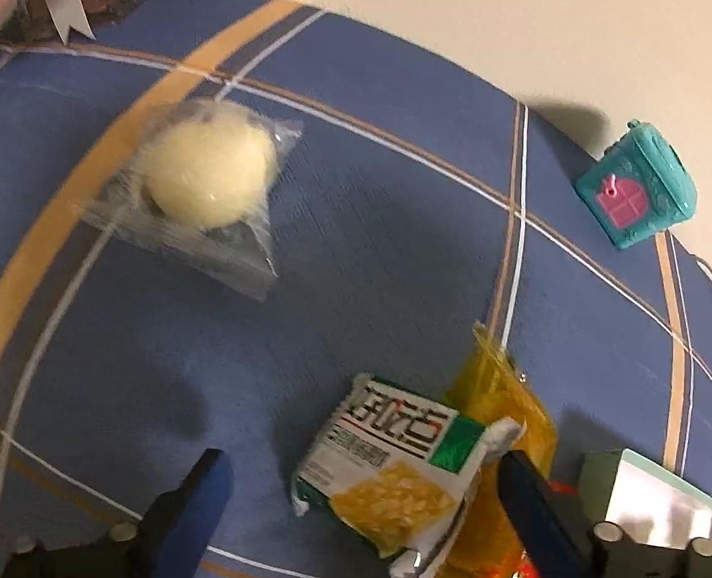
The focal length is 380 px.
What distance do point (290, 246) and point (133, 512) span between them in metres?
0.131

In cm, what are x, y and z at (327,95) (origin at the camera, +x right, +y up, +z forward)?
(-1.8, 12.5, 22.1)

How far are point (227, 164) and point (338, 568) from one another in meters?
0.165

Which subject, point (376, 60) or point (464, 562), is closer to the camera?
point (464, 562)

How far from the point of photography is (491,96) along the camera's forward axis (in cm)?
28.8

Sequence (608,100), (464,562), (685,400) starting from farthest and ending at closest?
(608,100), (685,400), (464,562)

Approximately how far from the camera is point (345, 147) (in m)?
0.205

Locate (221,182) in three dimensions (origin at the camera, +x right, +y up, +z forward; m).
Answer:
(-0.050, 0.042, 0.135)

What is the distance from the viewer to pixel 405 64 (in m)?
0.266

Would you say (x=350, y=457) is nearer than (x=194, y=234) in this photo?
Yes

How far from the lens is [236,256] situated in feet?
0.463

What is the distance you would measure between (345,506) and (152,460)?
0.250 feet

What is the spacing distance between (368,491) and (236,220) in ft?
0.366

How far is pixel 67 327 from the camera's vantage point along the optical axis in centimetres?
12.6

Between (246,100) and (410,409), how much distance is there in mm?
192

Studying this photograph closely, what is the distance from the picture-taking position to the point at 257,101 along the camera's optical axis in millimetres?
203

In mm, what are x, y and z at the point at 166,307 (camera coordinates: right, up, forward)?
(-78, -5, 144)

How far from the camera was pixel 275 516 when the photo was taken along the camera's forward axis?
0.124m

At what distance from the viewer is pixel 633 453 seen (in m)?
0.154

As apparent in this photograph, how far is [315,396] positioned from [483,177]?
0.578 ft

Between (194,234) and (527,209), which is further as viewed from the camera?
(527,209)

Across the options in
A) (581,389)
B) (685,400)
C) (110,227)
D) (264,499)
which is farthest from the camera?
(685,400)

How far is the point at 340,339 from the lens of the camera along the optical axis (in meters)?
0.161
